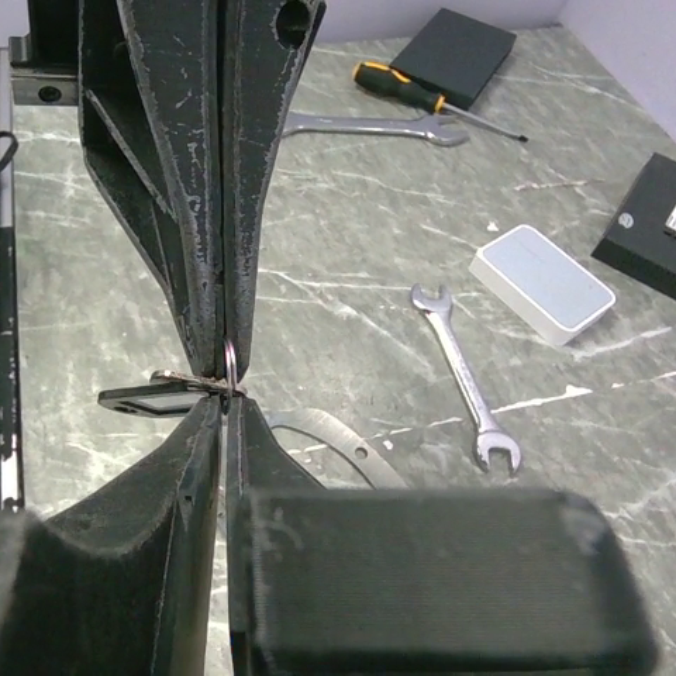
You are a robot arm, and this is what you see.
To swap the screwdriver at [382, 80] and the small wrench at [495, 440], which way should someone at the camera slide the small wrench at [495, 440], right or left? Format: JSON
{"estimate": "left"}
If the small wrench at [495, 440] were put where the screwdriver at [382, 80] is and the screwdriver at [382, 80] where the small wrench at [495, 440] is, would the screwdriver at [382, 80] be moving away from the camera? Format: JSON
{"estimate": "no"}
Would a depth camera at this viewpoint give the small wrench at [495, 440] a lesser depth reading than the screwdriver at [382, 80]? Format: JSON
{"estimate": "yes"}
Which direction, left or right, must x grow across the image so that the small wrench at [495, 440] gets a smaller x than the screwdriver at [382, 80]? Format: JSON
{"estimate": "left"}
